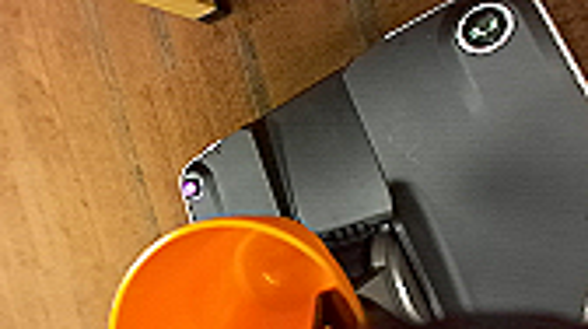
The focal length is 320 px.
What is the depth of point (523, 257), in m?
0.365
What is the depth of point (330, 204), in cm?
51.8
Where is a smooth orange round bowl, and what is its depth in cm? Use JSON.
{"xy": [236, 271], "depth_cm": 17.0}
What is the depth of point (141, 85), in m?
1.070
